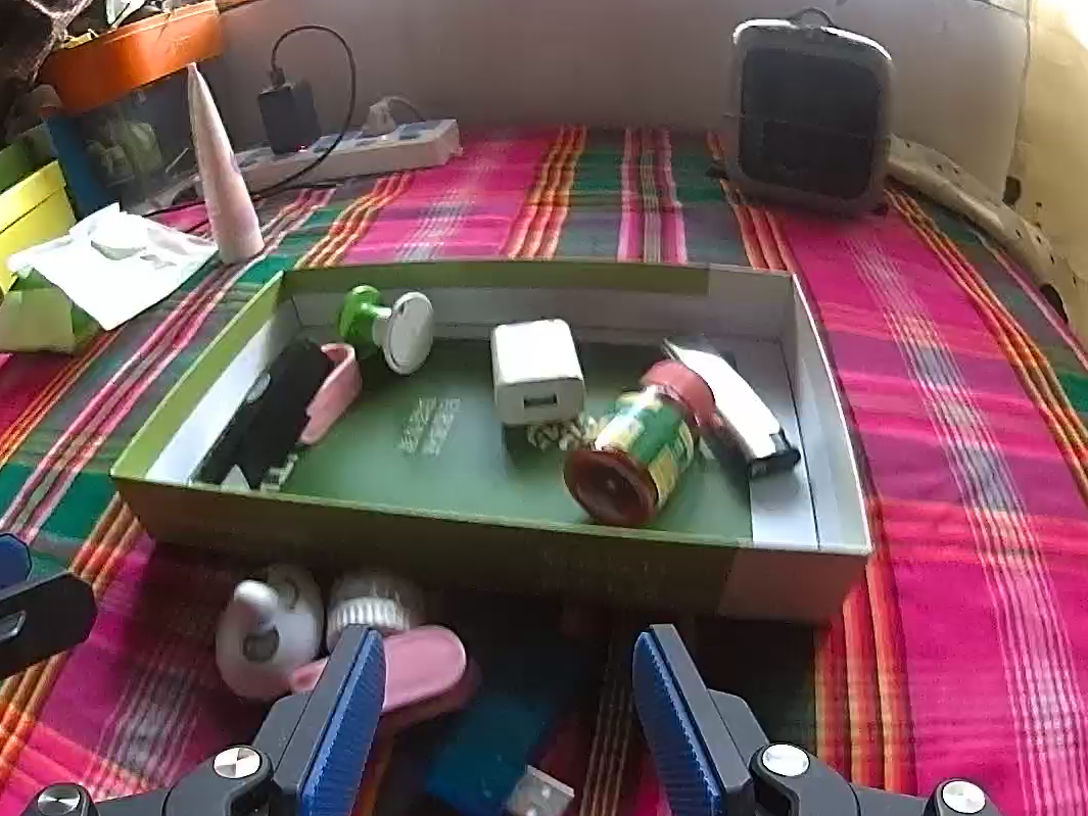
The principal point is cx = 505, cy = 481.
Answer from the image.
Operator: Determine the 3D coordinates of the white charger in the camera frame, defined as x forward, y right, z up, and express them in centimeters.
Robot: (22.4, 1.3, 3.5)
